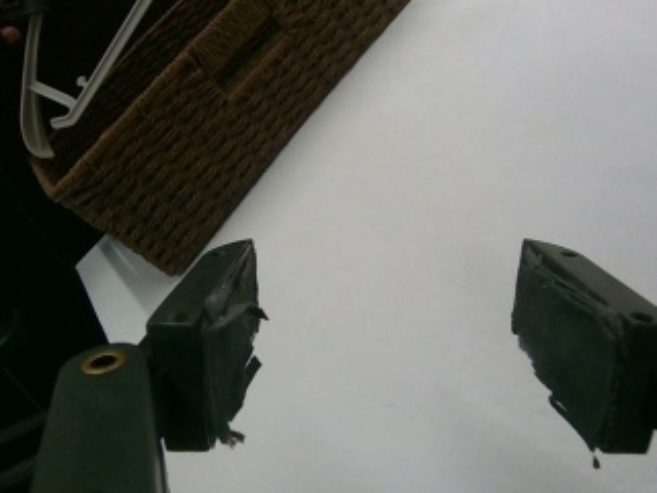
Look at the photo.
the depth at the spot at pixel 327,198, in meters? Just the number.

0.341

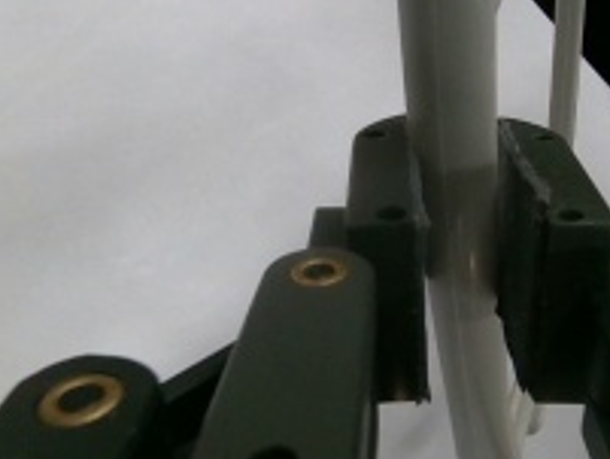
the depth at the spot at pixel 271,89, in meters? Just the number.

0.307

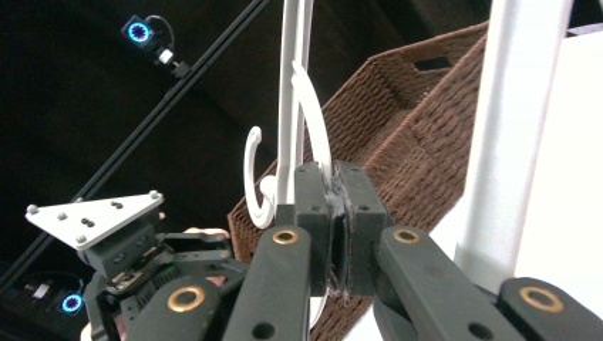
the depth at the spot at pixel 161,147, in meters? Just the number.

1.070

